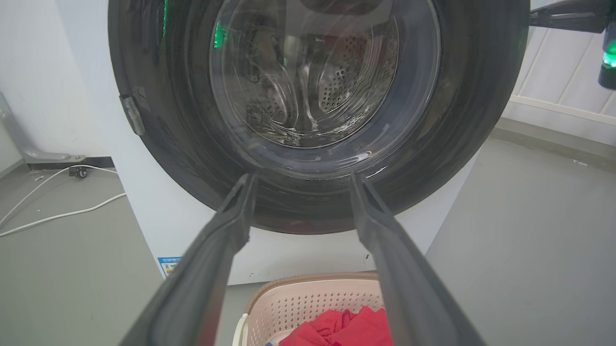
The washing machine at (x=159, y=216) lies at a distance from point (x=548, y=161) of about 1.747 metres.
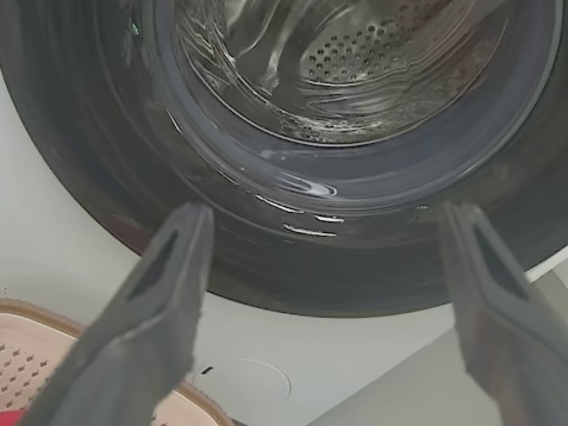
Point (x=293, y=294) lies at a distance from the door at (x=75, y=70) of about 0.256 metres.
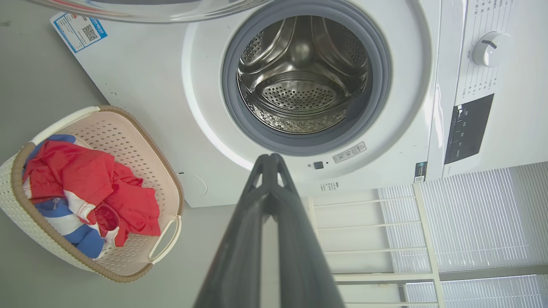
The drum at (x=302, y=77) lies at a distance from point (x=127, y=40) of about 0.585 metres.
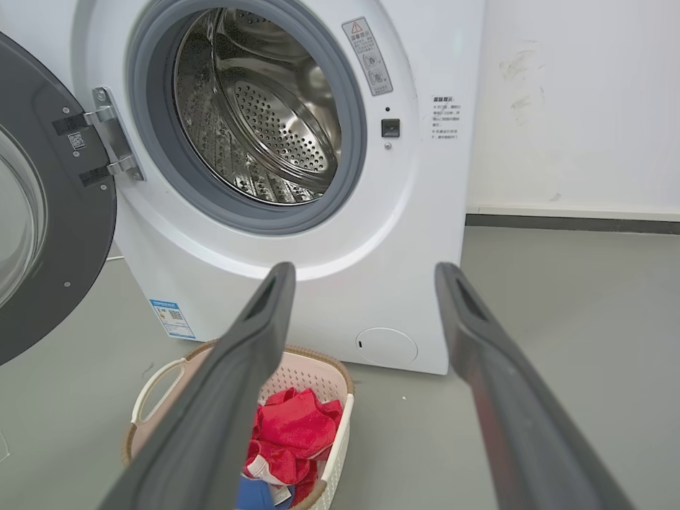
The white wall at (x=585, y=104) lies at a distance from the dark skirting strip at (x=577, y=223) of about 0.343 metres.
